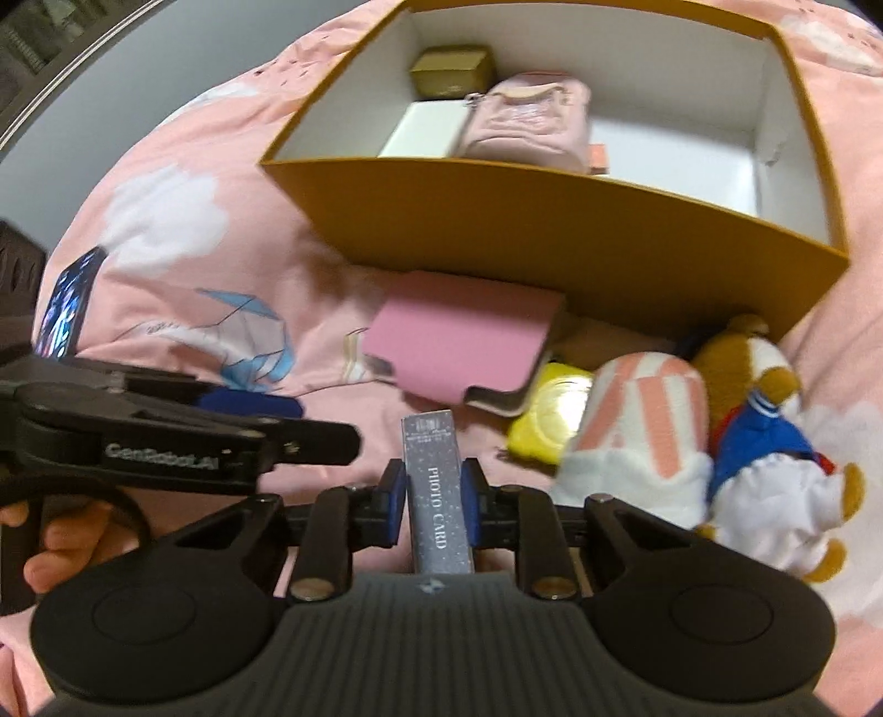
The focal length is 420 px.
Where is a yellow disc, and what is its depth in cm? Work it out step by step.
Pixel: (552, 425)
Edges: (525, 461), (576, 367)
Size in the image = sqrt((576 - 525)**2 + (461 - 367)**2) = 107 px
Actual size ~ 5.3 cm
Distance from the camera = focal length * actual size / size in the image = 420 * 5.3 / 107 = 20.8 cm
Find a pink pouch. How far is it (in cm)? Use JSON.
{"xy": [525, 124], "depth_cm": 24.4}
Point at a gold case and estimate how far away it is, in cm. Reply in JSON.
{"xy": [453, 69], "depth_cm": 26.4}
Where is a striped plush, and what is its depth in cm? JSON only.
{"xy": [635, 436], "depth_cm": 13.1}
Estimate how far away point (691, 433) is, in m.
0.125
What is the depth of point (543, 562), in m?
0.065
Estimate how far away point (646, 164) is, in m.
0.244
